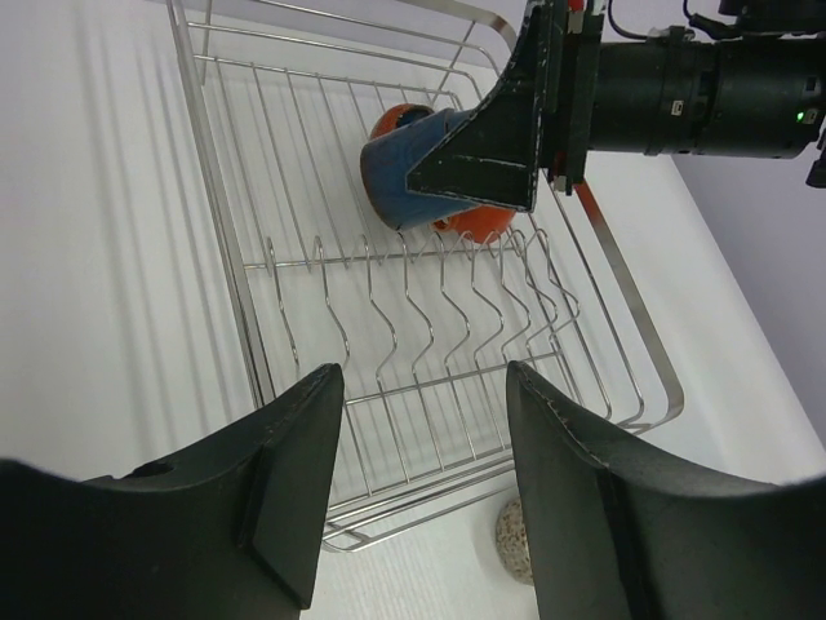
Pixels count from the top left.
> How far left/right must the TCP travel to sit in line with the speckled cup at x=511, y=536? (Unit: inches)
2.7 inches right
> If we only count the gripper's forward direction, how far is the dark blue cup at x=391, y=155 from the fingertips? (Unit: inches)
~7.9 inches
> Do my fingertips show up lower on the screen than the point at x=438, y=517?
no
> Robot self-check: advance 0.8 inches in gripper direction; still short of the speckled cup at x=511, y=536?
yes
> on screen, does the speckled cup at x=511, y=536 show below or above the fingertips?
below
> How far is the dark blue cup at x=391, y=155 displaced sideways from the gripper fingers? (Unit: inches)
0.8 inches left
